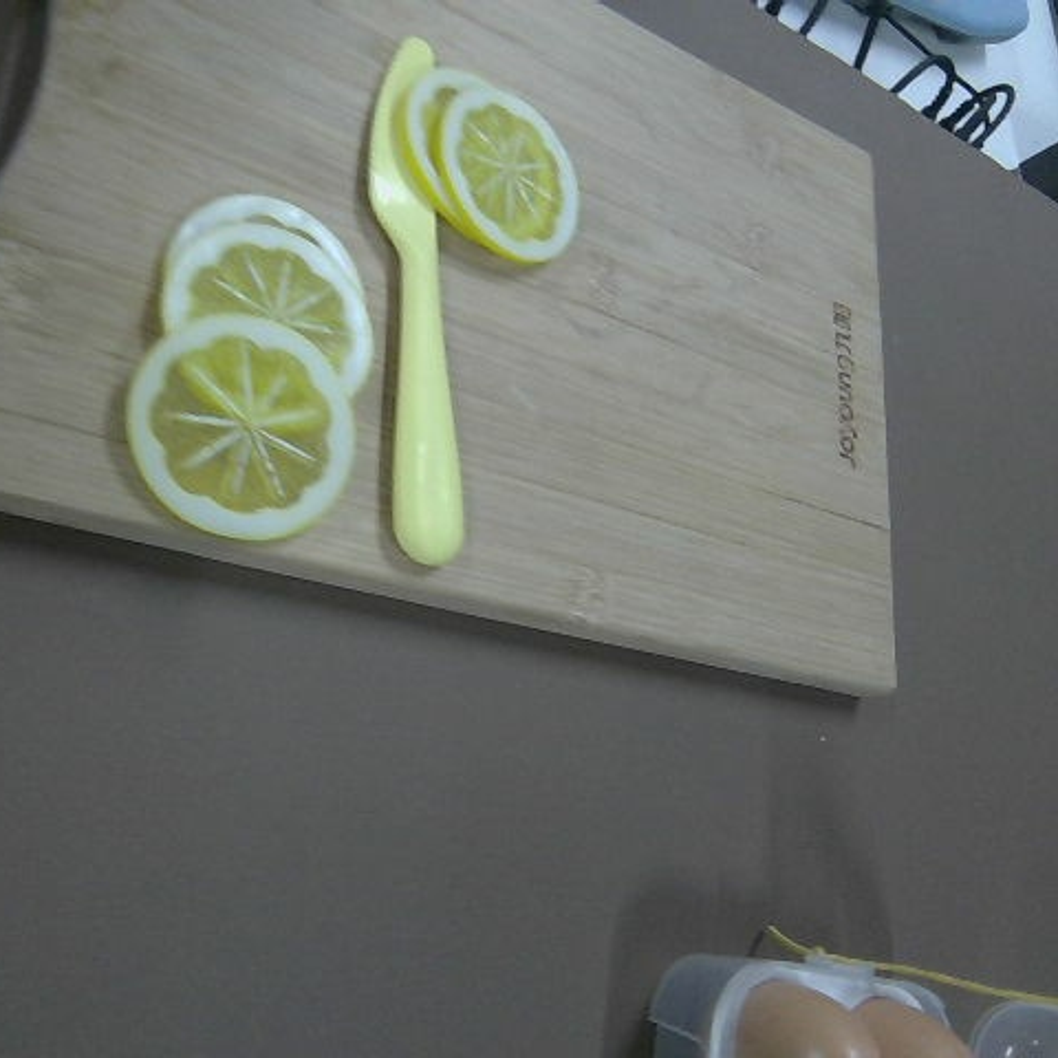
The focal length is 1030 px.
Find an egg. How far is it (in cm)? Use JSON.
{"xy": [787, 1019], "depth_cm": 29.2}
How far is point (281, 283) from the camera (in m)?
0.282
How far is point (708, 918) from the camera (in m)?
0.339
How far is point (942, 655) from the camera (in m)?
0.429
